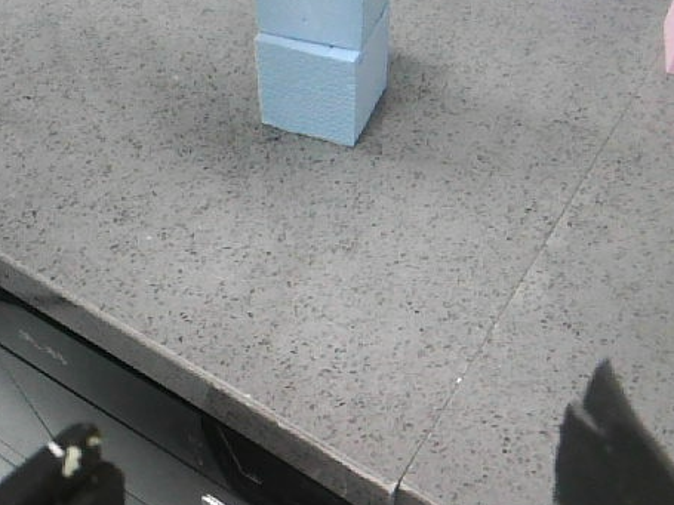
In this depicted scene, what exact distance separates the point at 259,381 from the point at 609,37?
1.129 feet

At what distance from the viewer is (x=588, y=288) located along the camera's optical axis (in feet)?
1.203

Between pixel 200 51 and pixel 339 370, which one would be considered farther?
pixel 200 51

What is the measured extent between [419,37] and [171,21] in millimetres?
173

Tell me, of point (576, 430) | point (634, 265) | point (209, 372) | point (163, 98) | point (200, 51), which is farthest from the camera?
point (200, 51)

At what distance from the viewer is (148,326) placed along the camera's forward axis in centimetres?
35.0

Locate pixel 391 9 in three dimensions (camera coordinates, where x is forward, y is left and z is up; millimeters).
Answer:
(524, -39, 172)

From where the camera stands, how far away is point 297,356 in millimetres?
340

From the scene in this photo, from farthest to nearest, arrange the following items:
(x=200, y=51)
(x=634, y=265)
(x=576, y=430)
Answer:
(x=200, y=51) > (x=634, y=265) > (x=576, y=430)

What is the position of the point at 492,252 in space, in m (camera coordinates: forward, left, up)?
(0.381, -0.081, 0.000)

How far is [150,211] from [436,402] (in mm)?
186

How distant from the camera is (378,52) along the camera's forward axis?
42.4cm

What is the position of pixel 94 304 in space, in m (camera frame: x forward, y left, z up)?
(0.358, 0.120, -0.026)

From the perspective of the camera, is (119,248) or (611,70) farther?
(611,70)

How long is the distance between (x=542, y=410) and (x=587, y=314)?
0.060 m

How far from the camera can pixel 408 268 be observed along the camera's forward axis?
373mm

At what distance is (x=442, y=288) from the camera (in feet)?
1.200

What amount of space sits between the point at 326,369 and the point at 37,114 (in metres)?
0.253

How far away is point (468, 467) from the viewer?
0.305 m

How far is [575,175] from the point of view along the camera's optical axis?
1.370 ft

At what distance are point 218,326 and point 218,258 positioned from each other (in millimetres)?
43

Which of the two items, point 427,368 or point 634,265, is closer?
point 427,368

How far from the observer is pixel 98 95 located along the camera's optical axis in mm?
460
